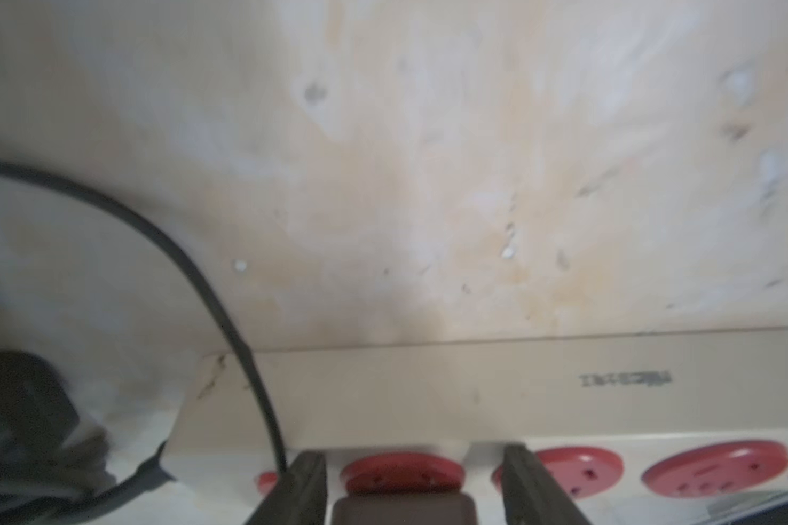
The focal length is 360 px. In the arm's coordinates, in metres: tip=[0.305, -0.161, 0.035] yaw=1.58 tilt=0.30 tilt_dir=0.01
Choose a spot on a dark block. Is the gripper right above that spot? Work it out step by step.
Dark block: pixel (401, 524)
Where the gripper would land: (405, 461)
Gap right in the image: about -0.002 m
Gap up in the image: about -0.010 m
Image right, in the arm's axes = (cos(yaw), sin(yaw)) = (cos(1.58), sin(1.58)) = (-0.009, 1.000)
Image up, in the arm's axes = (-sin(yaw), cos(yaw)) = (-1.000, -0.009)
Move = gap right * image right + gap up * image up = -0.002 * (-0.009, 1.000) + (-0.010) * (-1.000, -0.009) = (0.010, -0.002) m
Target = tip + move = (0.305, -0.161) + (0.010, -0.002) = (0.315, -0.163) m
Length of the move = sqrt(0.010^2 + (-0.002)^2) = 0.010 m
Lined up (within 0.02 m)? 0.010 < 0.02, so yes
